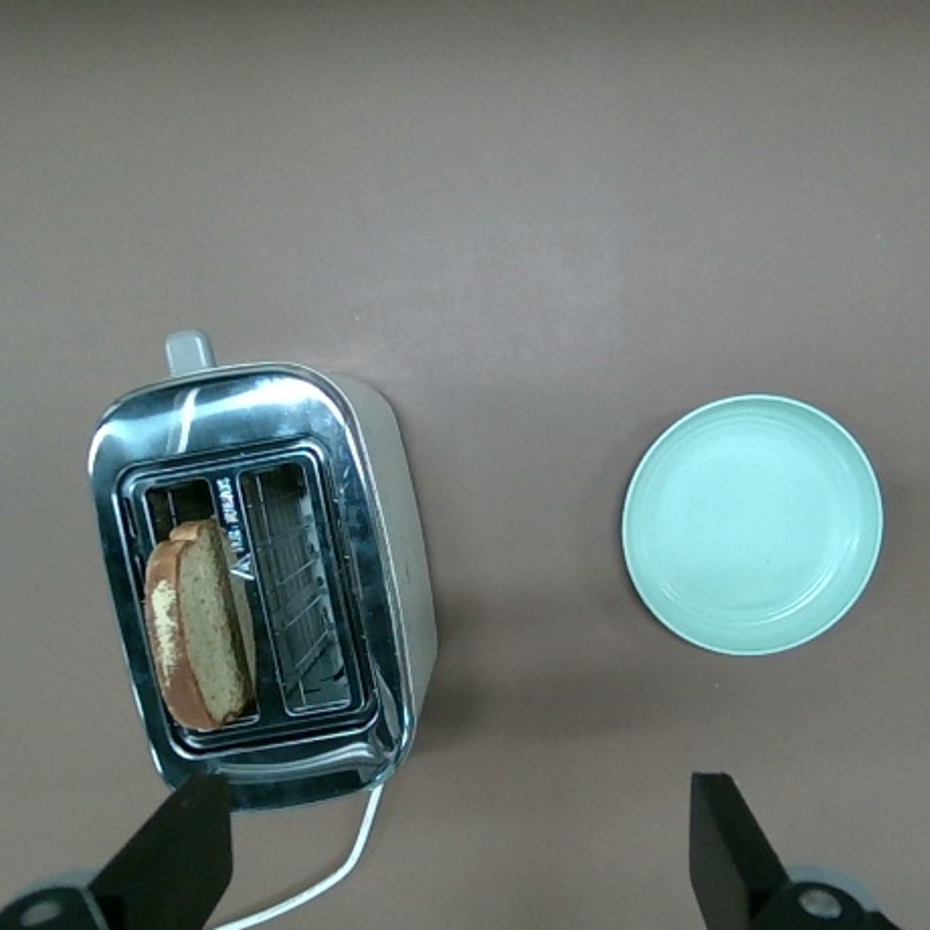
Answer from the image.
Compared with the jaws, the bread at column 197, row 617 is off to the left.
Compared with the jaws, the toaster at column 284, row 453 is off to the left.
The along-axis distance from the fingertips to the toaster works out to 10.2 inches.
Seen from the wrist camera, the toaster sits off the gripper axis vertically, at 2.4 inches up.
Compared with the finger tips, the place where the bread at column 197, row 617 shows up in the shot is higher.
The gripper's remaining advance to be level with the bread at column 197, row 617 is 9.2 inches.
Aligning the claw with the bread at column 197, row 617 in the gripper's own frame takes 5.9 inches left and 0.8 inches down.
